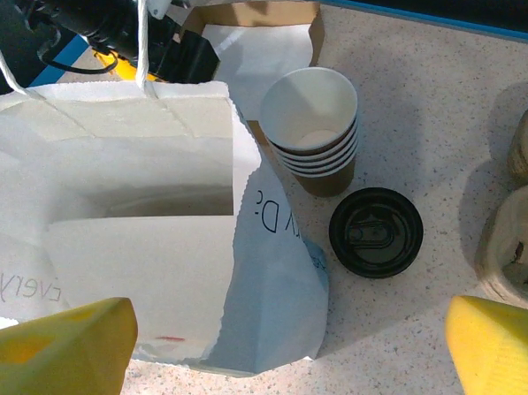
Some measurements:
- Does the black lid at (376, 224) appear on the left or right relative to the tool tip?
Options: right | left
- right
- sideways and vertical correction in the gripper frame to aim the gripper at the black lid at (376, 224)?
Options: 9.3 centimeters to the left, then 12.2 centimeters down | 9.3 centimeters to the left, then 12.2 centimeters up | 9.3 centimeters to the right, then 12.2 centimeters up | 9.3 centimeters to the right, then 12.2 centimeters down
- 9.3 centimeters to the right, then 12.2 centimeters down
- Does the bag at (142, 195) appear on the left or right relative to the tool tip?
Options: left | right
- left
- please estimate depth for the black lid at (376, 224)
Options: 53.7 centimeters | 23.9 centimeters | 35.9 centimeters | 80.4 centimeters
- 35.9 centimeters
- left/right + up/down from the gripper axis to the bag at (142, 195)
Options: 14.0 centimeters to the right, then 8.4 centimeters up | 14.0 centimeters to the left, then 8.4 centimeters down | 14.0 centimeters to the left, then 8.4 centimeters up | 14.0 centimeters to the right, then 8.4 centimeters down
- 14.0 centimeters to the left, then 8.4 centimeters down
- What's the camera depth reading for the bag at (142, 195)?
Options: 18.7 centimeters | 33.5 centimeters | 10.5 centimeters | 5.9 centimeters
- 33.5 centimeters
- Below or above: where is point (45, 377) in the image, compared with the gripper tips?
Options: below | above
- below
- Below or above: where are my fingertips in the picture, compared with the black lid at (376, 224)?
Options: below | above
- below
